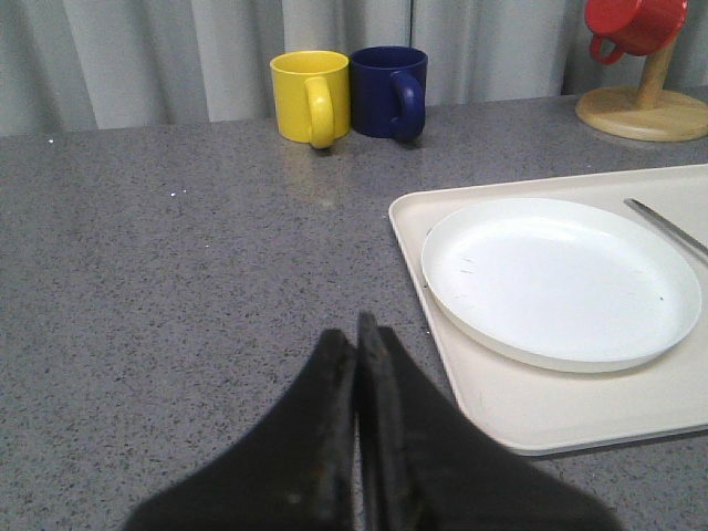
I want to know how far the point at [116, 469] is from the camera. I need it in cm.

28.8 cm

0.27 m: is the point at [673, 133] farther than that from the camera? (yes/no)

yes

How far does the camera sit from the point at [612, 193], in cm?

50.3 cm

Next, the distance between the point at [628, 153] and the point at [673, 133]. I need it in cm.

6.2 cm

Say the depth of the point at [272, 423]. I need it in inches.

3.2 in

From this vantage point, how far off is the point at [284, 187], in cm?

53.6 cm

